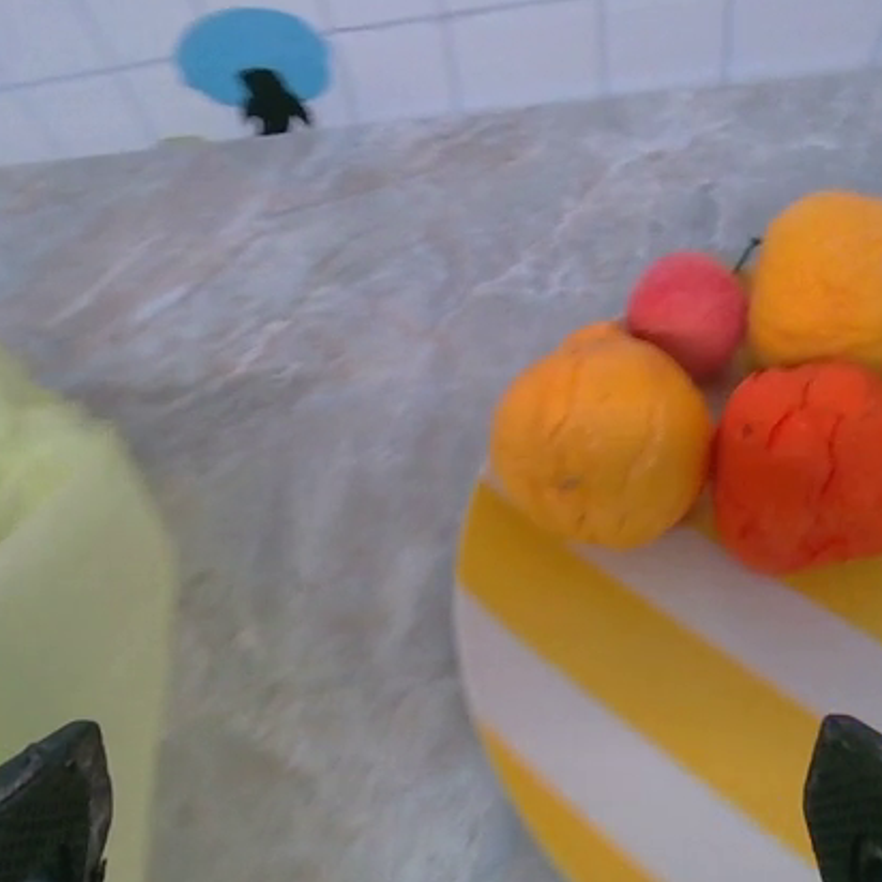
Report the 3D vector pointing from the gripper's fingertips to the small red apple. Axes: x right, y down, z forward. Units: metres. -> (0.079, -0.082, 0.178)
